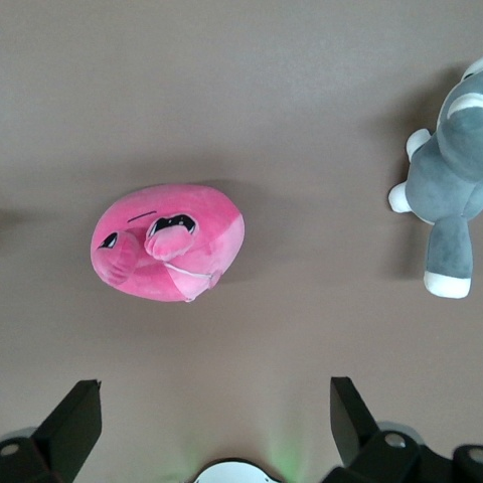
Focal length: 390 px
Across and up/down, how far is the pink toy at (x=164, y=244) from where the TCP is pointing? No need to be exact.

Left by 60 mm / up by 35 mm

How far forward of the tool tip is the pink toy at (x=164, y=244), along the tool axis? No need to be exact.

208 mm

